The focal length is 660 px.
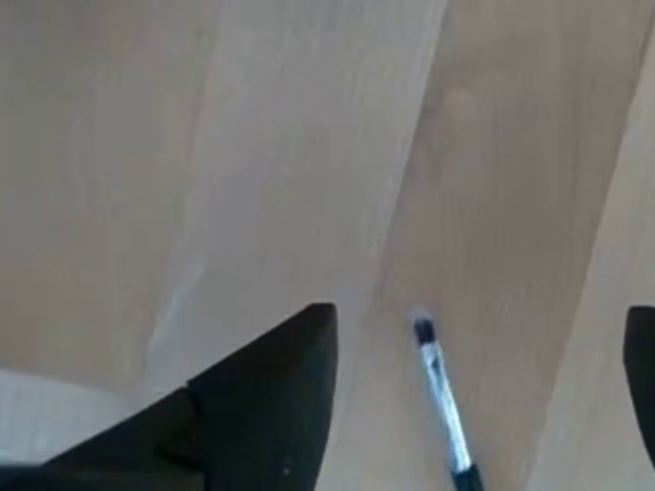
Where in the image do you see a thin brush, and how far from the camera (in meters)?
(455, 451), 0.154 meters

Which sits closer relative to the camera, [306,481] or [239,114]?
[306,481]

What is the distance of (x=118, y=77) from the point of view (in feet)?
0.474

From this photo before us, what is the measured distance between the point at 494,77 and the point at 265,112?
0.051m

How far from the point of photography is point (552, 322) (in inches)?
5.90

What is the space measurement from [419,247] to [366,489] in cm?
5.9

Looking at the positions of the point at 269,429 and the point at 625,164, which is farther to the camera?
the point at 625,164

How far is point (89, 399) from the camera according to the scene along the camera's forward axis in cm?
15.5

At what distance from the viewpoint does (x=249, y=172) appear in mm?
147

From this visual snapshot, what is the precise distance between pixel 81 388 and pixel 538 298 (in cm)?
10.4

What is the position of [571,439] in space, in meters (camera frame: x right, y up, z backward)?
(0.059, -0.047, -0.154)

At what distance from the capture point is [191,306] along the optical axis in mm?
151

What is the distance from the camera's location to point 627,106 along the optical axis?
14.2 centimetres

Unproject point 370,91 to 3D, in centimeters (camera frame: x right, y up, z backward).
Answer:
(1.0, 3.4, -14.3)

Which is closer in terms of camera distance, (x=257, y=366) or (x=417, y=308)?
(x=257, y=366)

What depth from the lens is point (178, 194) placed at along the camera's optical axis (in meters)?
0.148

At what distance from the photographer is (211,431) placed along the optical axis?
0.221 feet

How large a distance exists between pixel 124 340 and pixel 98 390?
1.3cm
